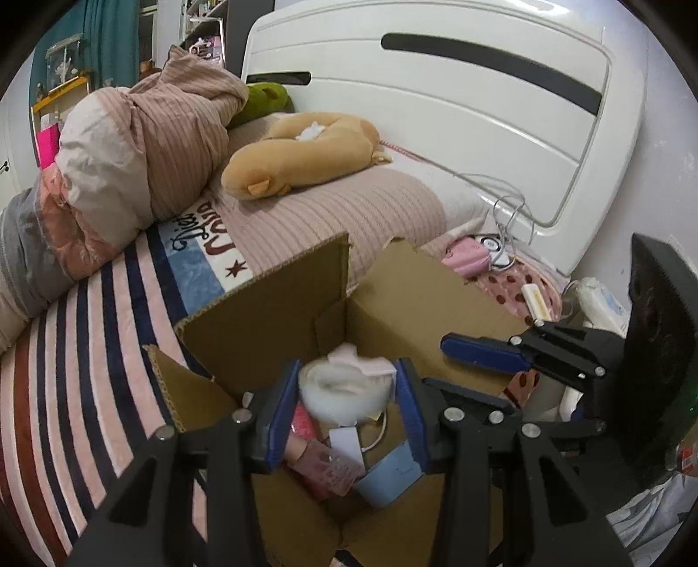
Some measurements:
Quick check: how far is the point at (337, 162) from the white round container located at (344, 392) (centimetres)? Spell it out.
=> Forty-two centimetres
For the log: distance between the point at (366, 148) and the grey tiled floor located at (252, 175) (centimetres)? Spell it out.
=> No grey tiled floor in view
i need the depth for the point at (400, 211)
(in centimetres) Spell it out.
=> Thirty-six centimetres
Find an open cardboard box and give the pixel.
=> (271, 300)
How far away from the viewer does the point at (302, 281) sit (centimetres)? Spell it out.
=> Eighteen centimetres
